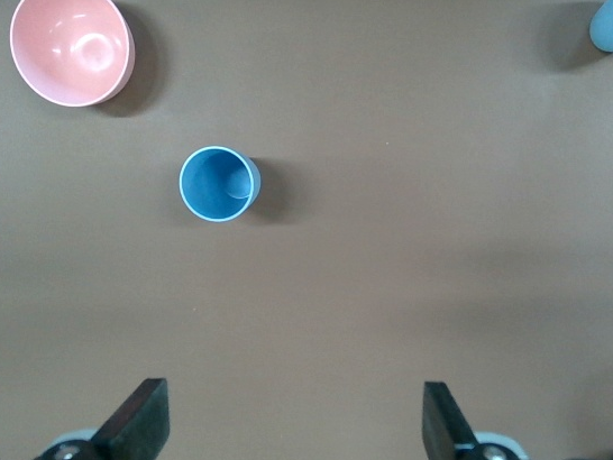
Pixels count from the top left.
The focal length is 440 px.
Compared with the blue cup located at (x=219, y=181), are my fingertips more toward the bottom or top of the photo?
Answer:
bottom
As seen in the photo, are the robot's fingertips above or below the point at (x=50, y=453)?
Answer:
above
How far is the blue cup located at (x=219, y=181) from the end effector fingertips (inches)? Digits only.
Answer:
16.7
